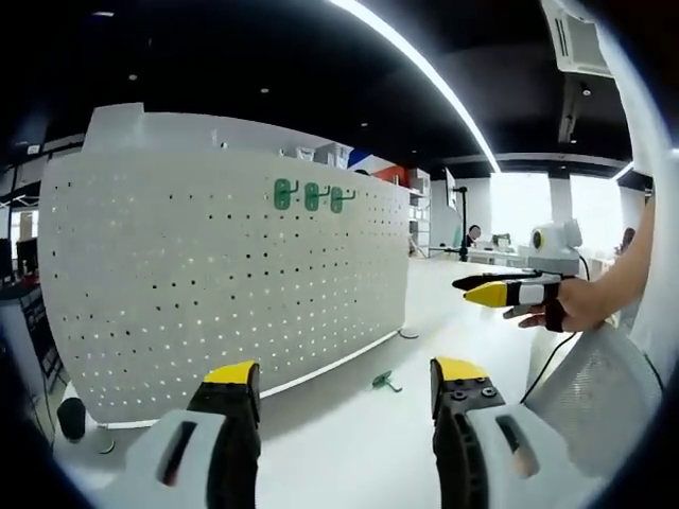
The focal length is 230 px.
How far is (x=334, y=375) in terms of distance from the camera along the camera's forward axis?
379 millimetres

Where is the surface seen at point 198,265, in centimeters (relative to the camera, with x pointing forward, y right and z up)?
(23.1, -17.4, -0.8)

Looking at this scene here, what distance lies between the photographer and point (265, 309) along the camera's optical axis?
0.987ft

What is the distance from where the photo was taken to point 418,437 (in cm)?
21.8

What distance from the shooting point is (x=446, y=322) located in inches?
23.59

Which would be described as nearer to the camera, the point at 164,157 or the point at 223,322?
the point at 164,157

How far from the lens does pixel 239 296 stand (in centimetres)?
27.1

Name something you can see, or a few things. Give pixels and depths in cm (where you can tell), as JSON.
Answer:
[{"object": "loose green hook", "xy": [383, 380], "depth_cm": 35.3}, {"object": "small dark cup", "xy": [72, 417]}, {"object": "white table", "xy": [350, 445], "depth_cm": 21.4}, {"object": "white pegboard mounting plate", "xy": [212, 265], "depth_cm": 24.3}]

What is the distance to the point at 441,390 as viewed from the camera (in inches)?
2.91

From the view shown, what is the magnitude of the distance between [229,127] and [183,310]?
291.5 cm

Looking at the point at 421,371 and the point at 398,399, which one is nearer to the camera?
the point at 398,399

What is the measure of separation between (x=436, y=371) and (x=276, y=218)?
271 millimetres

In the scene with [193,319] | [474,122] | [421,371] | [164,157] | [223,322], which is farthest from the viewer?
[474,122]

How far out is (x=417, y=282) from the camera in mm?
1114

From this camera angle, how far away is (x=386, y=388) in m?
0.338

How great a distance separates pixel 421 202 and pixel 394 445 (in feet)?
16.154

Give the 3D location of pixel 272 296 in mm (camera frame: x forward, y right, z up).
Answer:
(306, -101, -54)

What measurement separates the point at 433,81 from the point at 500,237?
2.834 m
